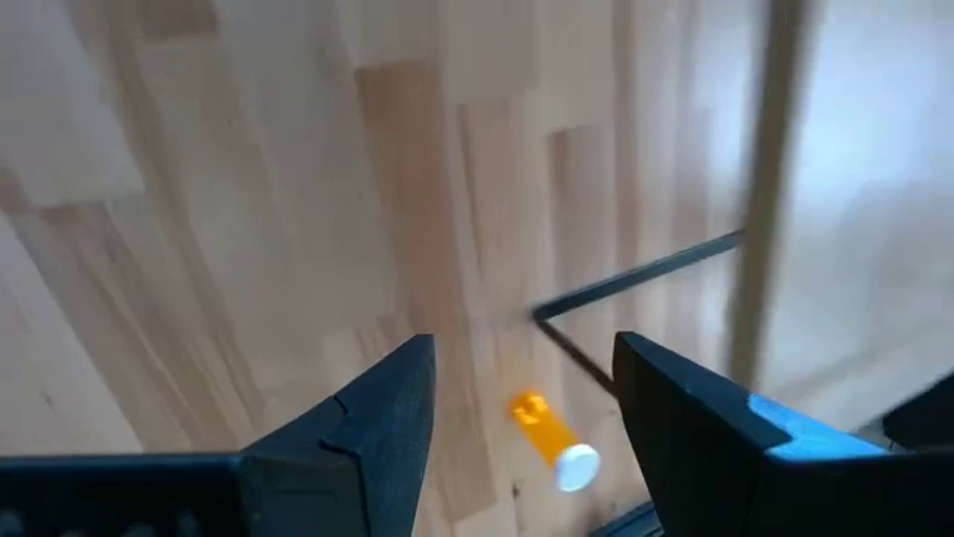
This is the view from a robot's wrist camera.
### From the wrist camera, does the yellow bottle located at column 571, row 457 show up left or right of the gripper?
right

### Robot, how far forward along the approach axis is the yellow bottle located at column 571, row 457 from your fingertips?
10.9 cm

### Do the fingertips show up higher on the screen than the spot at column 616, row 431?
yes

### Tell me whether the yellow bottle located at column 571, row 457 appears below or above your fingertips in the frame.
below

